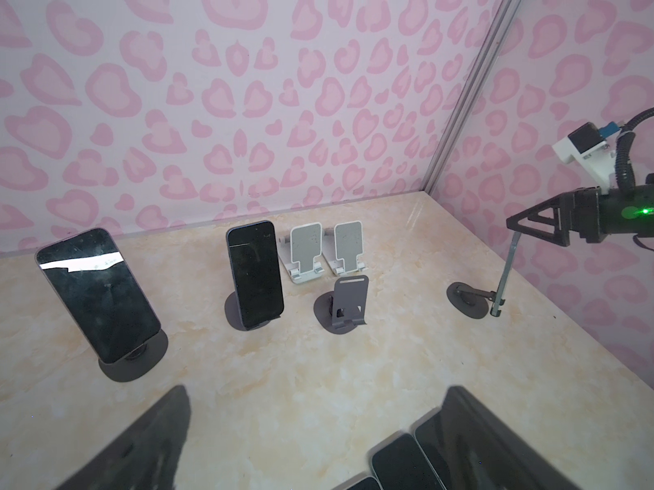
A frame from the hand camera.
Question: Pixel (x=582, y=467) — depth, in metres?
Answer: 0.401 m

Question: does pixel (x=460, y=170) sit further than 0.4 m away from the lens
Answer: yes

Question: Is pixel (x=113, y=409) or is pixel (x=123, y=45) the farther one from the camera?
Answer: pixel (x=123, y=45)

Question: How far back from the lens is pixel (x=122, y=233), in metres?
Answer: 0.553 m

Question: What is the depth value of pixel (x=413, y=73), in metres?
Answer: 0.649 m

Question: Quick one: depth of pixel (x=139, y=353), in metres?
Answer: 0.383 m

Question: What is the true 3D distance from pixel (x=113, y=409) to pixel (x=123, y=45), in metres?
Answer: 0.474 m

